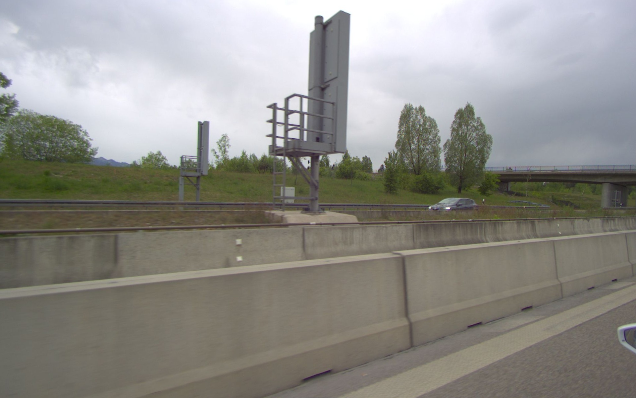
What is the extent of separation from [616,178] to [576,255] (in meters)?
86.1

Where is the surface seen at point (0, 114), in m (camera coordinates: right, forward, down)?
(-20.66, 21.07, -5.35)

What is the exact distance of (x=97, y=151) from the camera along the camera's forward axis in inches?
1378

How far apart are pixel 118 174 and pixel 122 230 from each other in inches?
979

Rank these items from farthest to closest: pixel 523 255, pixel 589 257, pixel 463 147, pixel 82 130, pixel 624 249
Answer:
pixel 463 147, pixel 82 130, pixel 624 249, pixel 589 257, pixel 523 255

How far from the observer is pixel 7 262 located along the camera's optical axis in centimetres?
453

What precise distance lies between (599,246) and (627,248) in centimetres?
169

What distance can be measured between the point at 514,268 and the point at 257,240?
175 inches

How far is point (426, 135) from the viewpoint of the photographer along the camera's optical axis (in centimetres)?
5251

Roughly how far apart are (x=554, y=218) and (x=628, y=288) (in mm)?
9465

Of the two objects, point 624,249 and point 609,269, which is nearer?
point 609,269

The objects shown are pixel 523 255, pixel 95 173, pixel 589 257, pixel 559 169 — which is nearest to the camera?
pixel 523 255

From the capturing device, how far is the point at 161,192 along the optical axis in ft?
78.1

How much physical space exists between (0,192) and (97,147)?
57.4ft

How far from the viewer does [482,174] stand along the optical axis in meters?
53.1

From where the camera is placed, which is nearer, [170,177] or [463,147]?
[170,177]

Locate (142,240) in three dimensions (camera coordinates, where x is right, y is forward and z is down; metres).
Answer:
(-2.97, 5.43, 0.63)

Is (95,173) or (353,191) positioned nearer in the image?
(95,173)

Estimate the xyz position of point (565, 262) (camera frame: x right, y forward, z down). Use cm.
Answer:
(413, 548, 99)

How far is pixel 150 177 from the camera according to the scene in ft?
89.6

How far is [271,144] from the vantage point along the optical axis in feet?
26.6

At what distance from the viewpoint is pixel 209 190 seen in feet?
90.3

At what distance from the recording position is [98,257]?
510 centimetres
